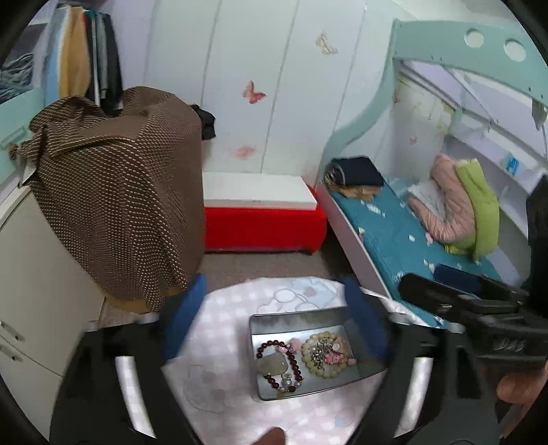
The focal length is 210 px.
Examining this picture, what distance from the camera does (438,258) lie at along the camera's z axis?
864 mm

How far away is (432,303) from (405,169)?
1.717 m

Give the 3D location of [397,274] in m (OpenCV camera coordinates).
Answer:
(0.505, 0.222, 0.739)

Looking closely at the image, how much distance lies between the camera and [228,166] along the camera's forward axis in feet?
4.004

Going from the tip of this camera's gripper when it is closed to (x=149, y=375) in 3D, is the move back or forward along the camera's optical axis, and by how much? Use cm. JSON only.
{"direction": "back", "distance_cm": 8.1}

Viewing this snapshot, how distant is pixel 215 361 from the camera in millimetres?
206

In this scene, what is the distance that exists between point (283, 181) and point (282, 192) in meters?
0.125

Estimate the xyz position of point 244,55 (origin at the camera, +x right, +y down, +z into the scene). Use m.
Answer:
(-0.154, -0.838, 0.824)

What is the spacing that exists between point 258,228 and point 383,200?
80.3 cm

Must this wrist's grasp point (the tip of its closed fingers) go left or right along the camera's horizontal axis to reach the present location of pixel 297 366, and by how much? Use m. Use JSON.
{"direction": "right", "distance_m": 0.029}

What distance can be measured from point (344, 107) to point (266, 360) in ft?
4.232

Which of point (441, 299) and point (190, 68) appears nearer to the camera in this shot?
point (441, 299)

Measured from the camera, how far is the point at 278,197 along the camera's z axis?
1095 millimetres

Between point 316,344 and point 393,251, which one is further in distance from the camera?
point 393,251

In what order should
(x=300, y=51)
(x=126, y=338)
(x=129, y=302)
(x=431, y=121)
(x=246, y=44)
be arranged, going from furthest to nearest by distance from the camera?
(x=431, y=121), (x=300, y=51), (x=246, y=44), (x=129, y=302), (x=126, y=338)

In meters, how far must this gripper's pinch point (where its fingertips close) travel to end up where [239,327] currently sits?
0.165

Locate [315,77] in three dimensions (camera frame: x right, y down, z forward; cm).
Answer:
(22.8, -79.1, 95.1)

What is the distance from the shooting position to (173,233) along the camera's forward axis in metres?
0.535

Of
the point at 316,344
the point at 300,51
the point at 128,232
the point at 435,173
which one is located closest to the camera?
the point at 316,344

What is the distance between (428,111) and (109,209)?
1912 mm

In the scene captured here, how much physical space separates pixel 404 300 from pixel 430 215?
127.6cm

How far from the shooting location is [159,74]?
773 mm

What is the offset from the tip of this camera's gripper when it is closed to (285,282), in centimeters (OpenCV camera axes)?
(1.8, 6.3, 19.0)

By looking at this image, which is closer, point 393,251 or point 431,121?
point 393,251

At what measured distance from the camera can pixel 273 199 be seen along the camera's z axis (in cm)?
107.5

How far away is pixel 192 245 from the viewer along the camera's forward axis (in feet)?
2.653

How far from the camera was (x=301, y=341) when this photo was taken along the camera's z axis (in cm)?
24.3
